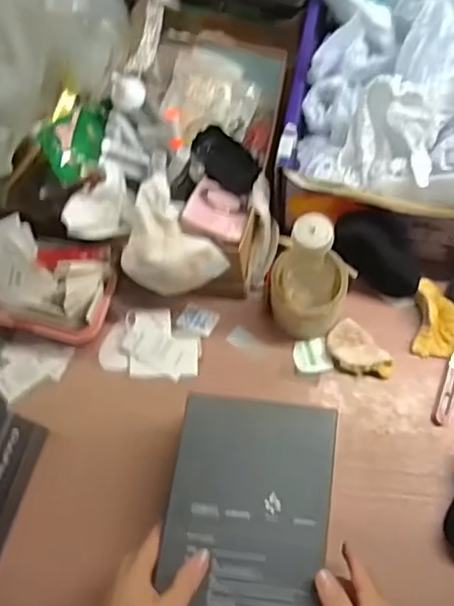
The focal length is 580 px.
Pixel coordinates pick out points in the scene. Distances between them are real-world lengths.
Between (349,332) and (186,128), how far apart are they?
1.130ft

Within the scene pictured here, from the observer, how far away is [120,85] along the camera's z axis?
653 millimetres

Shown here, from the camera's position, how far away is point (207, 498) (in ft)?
1.789

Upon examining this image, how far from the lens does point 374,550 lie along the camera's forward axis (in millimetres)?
587

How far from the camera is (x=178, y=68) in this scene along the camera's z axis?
30.48 inches

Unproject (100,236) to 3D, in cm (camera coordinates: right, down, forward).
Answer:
(-13.3, -7.0, 65.2)

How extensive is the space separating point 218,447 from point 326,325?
0.221 metres

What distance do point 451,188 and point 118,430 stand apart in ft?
1.490

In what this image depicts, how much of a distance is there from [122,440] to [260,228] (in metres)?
0.288

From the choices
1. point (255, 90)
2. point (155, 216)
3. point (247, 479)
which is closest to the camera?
point (247, 479)

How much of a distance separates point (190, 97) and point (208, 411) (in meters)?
0.428

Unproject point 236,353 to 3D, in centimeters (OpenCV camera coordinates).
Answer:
(1.3, 6.2, 70.0)

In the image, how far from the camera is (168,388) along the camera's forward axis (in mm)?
690

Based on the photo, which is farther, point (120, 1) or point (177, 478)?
point (120, 1)

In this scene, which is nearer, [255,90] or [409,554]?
[409,554]

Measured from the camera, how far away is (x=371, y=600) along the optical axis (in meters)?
0.482

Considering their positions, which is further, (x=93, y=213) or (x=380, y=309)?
(x=380, y=309)

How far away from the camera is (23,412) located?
692mm

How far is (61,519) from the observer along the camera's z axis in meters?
0.640

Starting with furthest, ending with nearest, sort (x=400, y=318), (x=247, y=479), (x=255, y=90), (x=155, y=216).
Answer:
1. (x=255, y=90)
2. (x=400, y=318)
3. (x=155, y=216)
4. (x=247, y=479)

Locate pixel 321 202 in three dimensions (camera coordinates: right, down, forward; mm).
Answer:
(109, -113, 657)

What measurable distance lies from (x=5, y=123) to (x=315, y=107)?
337 millimetres

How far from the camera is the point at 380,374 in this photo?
2.206 feet
